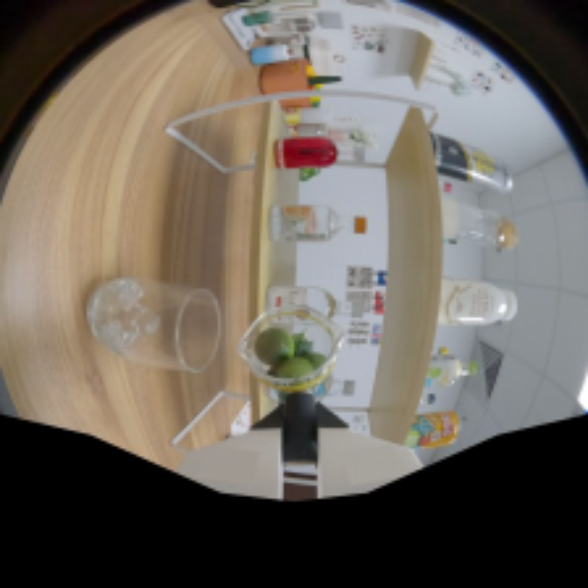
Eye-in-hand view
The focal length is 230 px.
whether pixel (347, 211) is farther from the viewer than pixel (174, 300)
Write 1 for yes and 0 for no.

1

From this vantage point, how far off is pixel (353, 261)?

77.2 inches

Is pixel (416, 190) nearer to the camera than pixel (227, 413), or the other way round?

pixel (416, 190)

